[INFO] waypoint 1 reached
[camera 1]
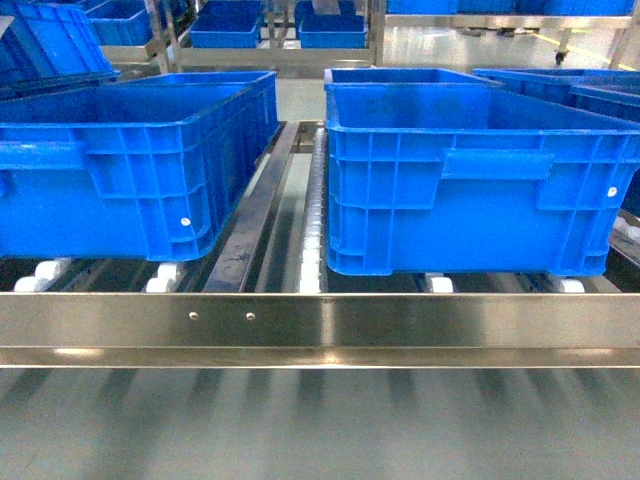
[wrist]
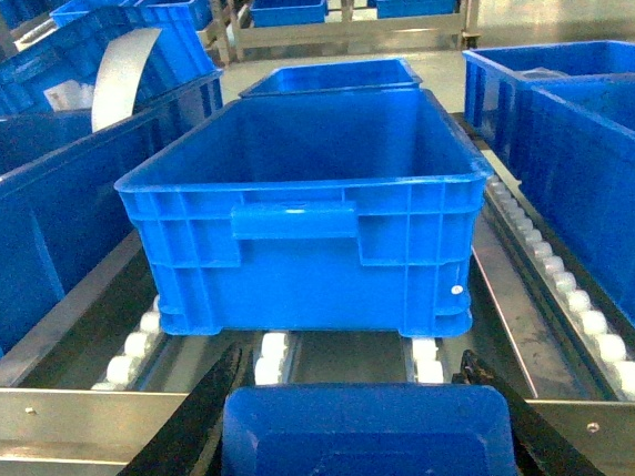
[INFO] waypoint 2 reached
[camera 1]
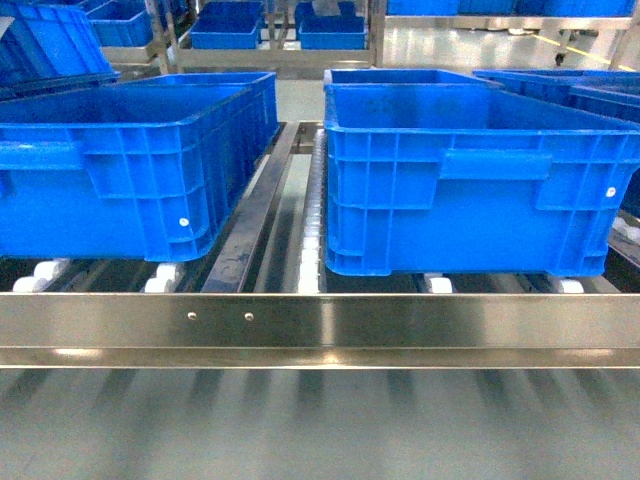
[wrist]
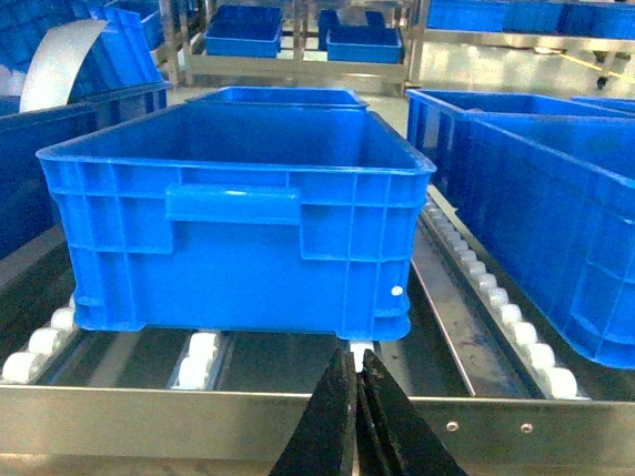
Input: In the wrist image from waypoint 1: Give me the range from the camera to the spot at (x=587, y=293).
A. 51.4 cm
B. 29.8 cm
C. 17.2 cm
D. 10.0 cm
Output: A. 51.4 cm
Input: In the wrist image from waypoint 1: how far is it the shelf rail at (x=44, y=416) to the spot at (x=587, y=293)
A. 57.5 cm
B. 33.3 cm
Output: A. 57.5 cm
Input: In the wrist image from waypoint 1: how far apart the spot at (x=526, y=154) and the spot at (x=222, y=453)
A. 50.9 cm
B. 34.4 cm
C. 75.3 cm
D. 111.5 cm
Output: C. 75.3 cm
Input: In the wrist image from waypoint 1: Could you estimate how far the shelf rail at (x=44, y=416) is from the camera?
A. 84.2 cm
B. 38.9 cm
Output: B. 38.9 cm
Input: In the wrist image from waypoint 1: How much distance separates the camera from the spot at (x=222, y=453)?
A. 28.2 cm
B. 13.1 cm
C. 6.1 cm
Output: C. 6.1 cm
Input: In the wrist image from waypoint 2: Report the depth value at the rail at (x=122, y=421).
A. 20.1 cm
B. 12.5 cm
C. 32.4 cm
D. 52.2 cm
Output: C. 32.4 cm
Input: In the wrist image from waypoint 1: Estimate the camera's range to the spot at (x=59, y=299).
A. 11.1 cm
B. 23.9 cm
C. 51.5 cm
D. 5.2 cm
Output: C. 51.5 cm
